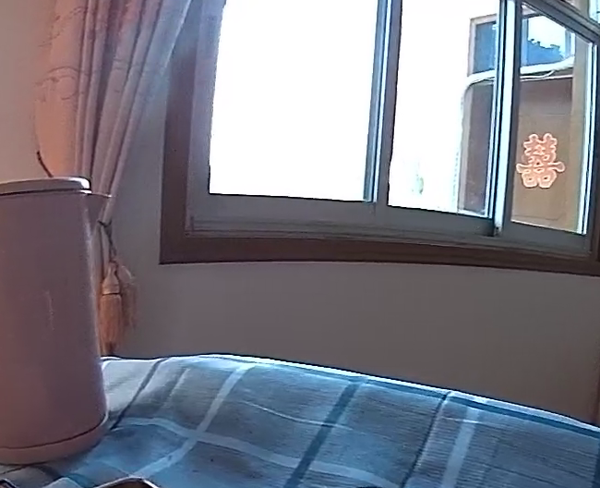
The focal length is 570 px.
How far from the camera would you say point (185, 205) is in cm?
124.2

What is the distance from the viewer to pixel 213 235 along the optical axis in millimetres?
1282

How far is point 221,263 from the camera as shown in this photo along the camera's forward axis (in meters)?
1.29

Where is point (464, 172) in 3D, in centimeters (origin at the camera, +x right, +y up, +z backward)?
(52.5, 25.2, -180.4)

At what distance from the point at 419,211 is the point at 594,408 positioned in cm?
128.1

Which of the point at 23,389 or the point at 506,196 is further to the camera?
the point at 506,196

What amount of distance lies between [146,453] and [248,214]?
0.99 metres

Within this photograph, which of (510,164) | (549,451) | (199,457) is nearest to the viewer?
(549,451)

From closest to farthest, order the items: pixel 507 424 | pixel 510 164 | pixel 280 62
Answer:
1. pixel 507 424
2. pixel 280 62
3. pixel 510 164

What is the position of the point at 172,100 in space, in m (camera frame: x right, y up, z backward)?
(-0.278, 0.327, -1.207)

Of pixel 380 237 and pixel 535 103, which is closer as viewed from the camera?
pixel 380 237

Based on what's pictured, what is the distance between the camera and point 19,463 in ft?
1.30

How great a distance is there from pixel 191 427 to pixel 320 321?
998 millimetres

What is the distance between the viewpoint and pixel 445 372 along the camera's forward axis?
1662 mm

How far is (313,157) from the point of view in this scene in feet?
4.96

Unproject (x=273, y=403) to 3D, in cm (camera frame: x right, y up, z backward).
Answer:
(-2.2, -12.8, -44.5)

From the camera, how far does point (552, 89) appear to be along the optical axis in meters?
2.03

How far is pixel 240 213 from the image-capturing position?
136.5 cm

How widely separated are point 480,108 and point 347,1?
598 mm

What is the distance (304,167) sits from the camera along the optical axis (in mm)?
1501

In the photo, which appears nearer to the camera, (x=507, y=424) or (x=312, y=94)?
(x=507, y=424)

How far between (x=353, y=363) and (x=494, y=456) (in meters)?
1.15

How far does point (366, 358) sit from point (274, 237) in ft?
1.43
